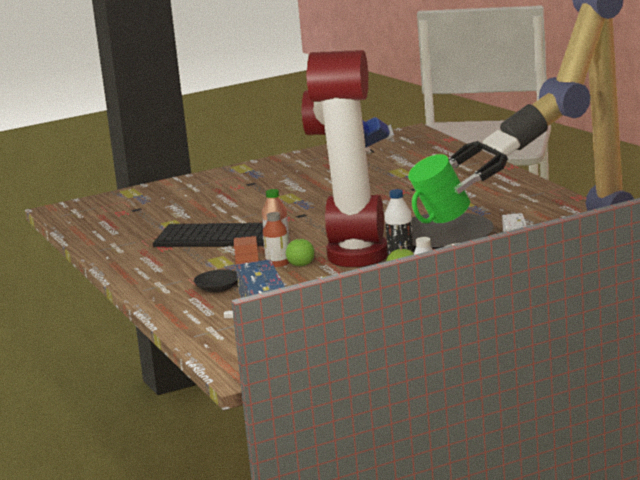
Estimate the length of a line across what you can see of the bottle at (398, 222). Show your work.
True span ≈ 12.5 cm
Edges: (395, 189), (400, 245)
Span in pixels = sqrt((400 - 395)^2 + (245 - 189)^2) = 56 px
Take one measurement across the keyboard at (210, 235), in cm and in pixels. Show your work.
True span ≈ 25.4 cm
Edges: (160, 235), (262, 235)
Span in pixels = 262 - 160 = 102 px
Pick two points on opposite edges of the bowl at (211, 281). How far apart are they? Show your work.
True span ≈ 9.1 cm
Edges: (195, 283), (236, 278)
Span in pixels = sqrt((236 - 195)^2 + (283 - 278)^2) = 41 px
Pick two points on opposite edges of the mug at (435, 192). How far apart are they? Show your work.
True span ≈ 13.2 cm
Edges: (420, 162), (449, 220)
Span in pixels = sqrt((449 - 420)^2 + (220 - 162)^2) = 65 px
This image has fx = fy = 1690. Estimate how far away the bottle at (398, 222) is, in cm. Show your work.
Distance from the camera = focal length * true span / span in pixels = 1690 * 12.5 / 56 = 377.2 cm
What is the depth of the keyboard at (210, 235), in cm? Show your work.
Distance from the camera = focal length * true span / span in pixels = 1690 * 25.4 / 102 = 420.8 cm
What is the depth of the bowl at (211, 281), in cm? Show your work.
Distance from the camera = focal length * true span / span in pixels = 1690 * 9.1 / 41 = 375.1 cm
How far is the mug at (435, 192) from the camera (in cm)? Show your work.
Distance from the camera = focal length * true span / span in pixels = 1690 * 13.2 / 65 = 343.2 cm
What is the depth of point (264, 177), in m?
4.471
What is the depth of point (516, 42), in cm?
562.2
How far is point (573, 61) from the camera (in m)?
3.465
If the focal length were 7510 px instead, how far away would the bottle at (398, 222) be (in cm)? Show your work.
Distance from the camera = focal length * true span / span in pixels = 7510 * 12.5 / 56 = 1676.3 cm
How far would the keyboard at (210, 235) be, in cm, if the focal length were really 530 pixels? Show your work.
Distance from the camera = focal length * true span / span in pixels = 530 * 25.4 / 102 = 132.0 cm
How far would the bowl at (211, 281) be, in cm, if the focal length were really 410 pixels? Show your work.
Distance from the camera = focal length * true span / span in pixels = 410 * 9.1 / 41 = 91.0 cm
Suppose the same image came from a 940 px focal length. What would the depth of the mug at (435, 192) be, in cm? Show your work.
Distance from the camera = focal length * true span / span in pixels = 940 * 13.2 / 65 = 190.9 cm
